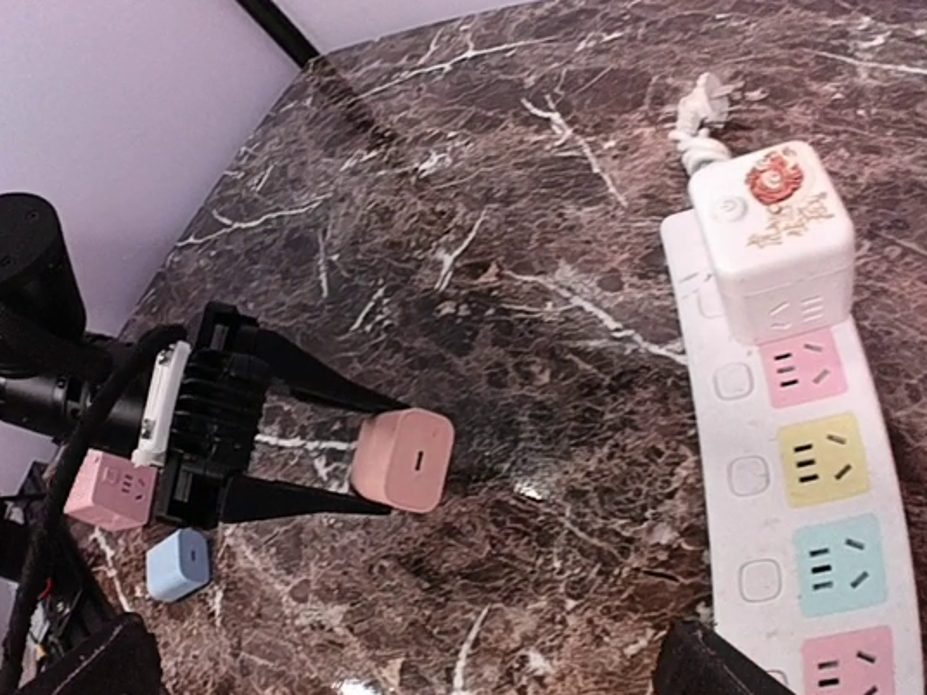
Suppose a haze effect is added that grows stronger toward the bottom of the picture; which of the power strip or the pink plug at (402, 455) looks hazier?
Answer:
the power strip
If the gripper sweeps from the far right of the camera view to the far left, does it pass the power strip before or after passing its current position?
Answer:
before
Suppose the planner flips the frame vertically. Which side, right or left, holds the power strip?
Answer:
right
